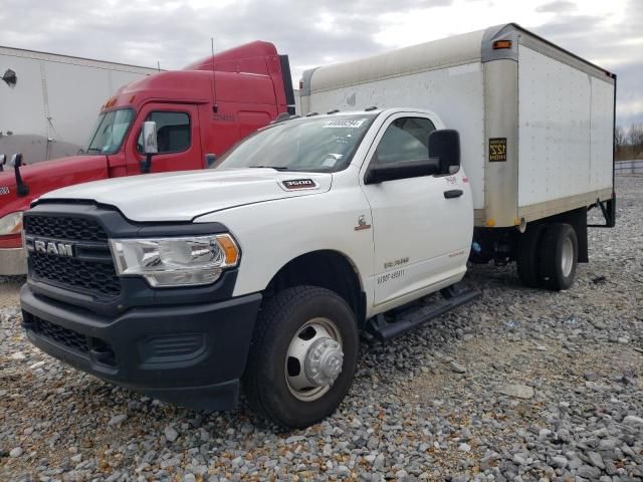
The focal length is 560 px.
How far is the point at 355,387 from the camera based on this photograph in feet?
13.0

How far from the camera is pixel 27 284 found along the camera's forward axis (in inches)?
142

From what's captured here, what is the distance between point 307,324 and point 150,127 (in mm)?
3932

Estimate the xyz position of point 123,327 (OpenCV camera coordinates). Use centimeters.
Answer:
(-96, 42, 272)

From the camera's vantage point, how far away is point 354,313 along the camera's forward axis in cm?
378

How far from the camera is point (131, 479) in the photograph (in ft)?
9.57

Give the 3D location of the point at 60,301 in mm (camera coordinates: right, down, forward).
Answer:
(-1481, 345, 3189)

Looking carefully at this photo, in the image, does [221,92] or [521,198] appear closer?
[521,198]

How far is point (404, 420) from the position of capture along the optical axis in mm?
3479

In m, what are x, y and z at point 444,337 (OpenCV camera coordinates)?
(1.10, 0.87, 5.03)

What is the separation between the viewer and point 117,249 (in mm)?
2744

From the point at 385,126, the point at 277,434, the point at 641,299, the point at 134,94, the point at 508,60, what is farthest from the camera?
the point at 134,94

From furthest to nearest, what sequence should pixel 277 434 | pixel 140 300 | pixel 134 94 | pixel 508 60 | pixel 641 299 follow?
1. pixel 134 94
2. pixel 641 299
3. pixel 508 60
4. pixel 277 434
5. pixel 140 300

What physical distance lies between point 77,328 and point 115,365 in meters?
0.28

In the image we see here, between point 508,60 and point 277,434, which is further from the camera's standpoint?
point 508,60

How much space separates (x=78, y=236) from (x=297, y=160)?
1.65 meters

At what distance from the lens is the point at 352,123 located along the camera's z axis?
4.26m

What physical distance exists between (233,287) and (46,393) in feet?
6.84

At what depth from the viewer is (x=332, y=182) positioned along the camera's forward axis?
141 inches

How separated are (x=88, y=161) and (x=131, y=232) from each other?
493 cm

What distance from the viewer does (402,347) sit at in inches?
187

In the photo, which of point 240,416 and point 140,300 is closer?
point 140,300

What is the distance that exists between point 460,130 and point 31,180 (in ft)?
17.0
